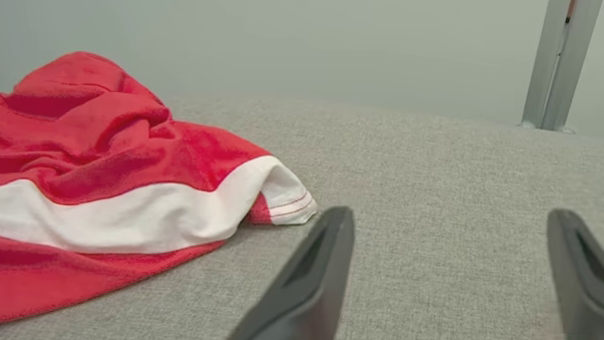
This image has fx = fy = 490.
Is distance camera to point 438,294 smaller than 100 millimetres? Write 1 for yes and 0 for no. 0
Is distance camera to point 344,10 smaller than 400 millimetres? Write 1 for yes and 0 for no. 0
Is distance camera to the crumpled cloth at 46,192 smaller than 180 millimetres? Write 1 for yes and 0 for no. 0
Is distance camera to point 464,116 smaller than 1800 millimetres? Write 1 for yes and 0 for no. 1
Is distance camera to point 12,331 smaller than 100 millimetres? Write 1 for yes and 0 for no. 0
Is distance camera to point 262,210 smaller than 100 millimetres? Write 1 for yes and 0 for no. 0
